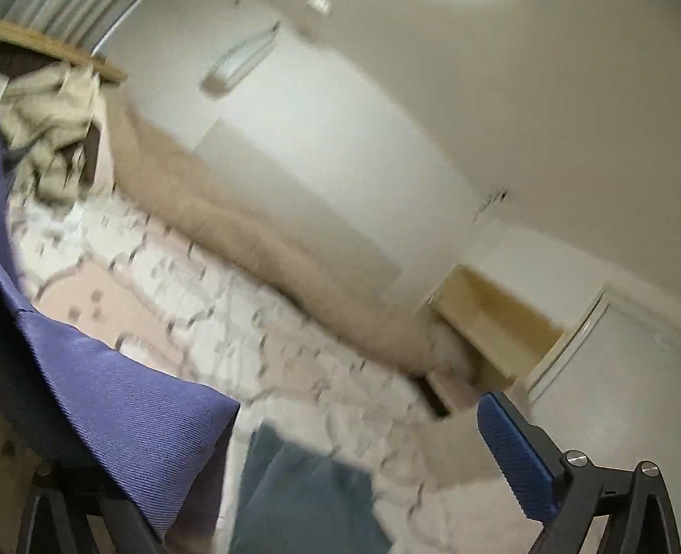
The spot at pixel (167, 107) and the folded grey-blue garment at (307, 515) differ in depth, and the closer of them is the folded grey-blue garment at (307, 515).
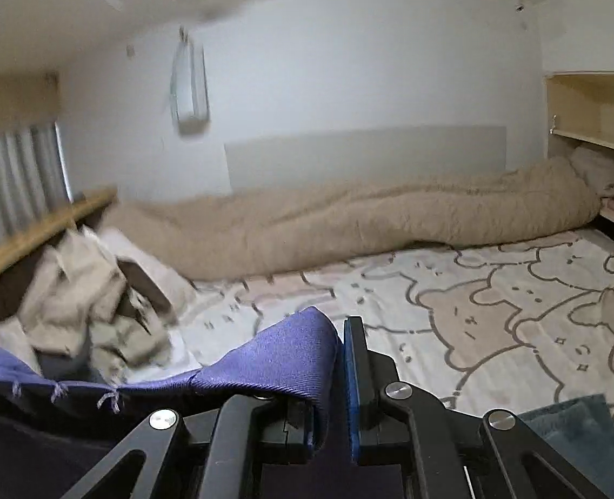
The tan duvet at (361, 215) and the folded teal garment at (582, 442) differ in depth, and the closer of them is the folded teal garment.
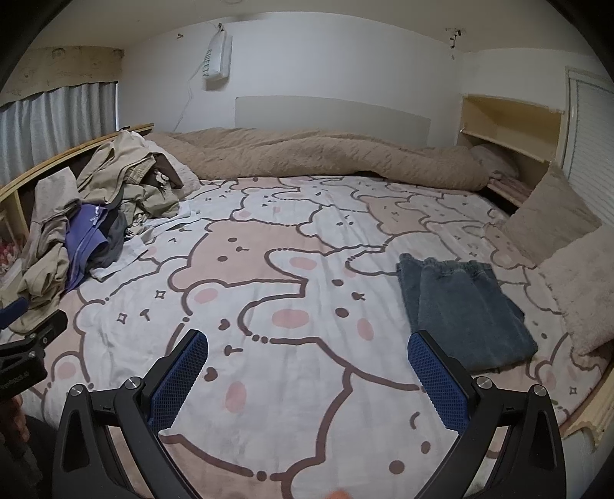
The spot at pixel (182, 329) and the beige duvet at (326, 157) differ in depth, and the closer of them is the spot at pixel (182, 329).
